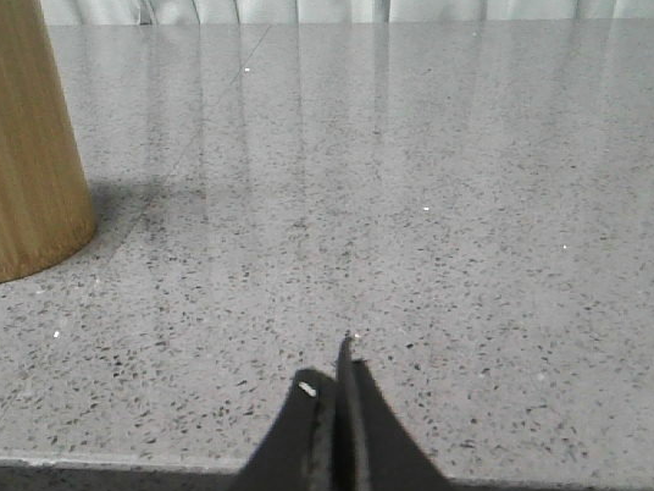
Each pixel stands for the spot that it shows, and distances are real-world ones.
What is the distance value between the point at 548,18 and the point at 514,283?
1.833 ft

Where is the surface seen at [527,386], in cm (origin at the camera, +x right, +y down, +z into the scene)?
(6.7, 4.7, 20.3)

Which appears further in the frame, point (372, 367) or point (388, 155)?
point (388, 155)

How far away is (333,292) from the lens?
252 mm

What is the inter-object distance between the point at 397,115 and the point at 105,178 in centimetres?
20.9

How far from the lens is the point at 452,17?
711 millimetres

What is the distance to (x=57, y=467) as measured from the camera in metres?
0.18

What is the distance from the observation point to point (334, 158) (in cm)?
37.5

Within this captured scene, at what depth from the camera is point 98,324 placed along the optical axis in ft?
0.78

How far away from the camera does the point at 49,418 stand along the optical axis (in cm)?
19.6

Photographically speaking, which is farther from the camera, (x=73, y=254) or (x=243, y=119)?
(x=243, y=119)

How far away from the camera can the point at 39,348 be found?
0.23 meters

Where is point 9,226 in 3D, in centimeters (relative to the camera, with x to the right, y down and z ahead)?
(-13.3, -0.8, 25.2)

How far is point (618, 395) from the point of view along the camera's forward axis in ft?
0.65

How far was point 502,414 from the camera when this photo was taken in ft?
0.63

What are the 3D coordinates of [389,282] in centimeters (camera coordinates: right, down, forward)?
(2.7, 1.6, 25.7)

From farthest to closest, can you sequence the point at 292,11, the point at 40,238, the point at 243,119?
the point at 292,11 > the point at 243,119 > the point at 40,238

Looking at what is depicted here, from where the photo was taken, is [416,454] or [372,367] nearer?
[416,454]

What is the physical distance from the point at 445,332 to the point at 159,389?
0.11 meters

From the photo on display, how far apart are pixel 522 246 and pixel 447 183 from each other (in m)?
0.07

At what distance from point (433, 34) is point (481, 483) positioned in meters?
0.57

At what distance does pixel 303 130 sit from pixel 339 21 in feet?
1.18

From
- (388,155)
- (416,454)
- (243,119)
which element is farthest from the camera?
(243,119)
